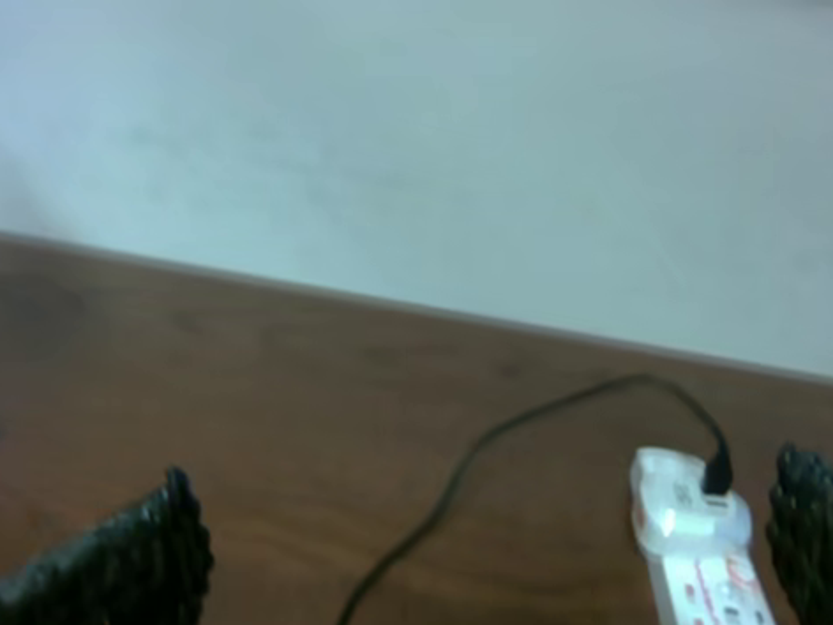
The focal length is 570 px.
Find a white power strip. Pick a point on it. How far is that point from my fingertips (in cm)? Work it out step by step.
Where the fingertips would meet: at (471, 525), depth ≈ 9.5 cm
White power strip: at (692, 523), depth ≈ 34.7 cm
Ahead = object depth - fingertip depth = 34.7 - 9.5 = 25.2 cm
Right of the fingertips ≈ 13.4 cm
Down from the fingertips ≈ 9.2 cm
Distance = sqrt(ahead^2 + right^2 + down^2) = sqrt(25.2^2 + 13.4^2 + 9.2^2) = 30.0 cm
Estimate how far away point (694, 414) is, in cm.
54.0
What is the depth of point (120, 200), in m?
0.63
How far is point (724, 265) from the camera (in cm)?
60.4
